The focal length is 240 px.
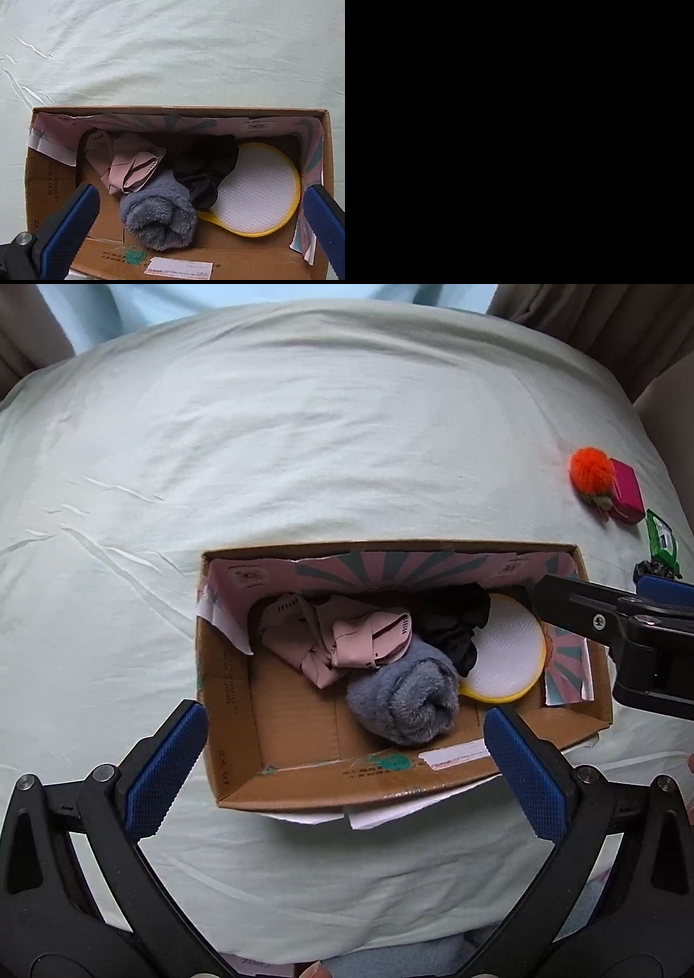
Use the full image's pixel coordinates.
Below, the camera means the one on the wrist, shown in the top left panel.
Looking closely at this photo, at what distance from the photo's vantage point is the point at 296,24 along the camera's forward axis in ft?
0.86

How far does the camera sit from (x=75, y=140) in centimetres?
31.8

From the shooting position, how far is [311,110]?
0.17 meters

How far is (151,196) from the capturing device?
9.13 inches

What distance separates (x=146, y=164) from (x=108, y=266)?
120mm

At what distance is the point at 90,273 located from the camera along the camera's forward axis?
8.16 inches

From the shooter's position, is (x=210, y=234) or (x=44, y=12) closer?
(x=210, y=234)

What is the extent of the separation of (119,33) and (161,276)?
33.1 centimetres

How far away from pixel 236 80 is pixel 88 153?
0.22 m

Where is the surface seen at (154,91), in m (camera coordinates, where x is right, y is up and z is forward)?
(-0.025, 0.064, 0.313)

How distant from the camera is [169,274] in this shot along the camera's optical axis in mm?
211

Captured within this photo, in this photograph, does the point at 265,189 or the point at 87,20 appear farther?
the point at 87,20

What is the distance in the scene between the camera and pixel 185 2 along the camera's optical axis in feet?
1.03

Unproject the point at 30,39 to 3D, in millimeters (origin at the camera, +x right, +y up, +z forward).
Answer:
(-303, 198, 409)

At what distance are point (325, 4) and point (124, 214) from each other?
376 mm

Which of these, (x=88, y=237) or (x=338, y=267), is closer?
(x=338, y=267)

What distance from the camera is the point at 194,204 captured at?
0.786 feet
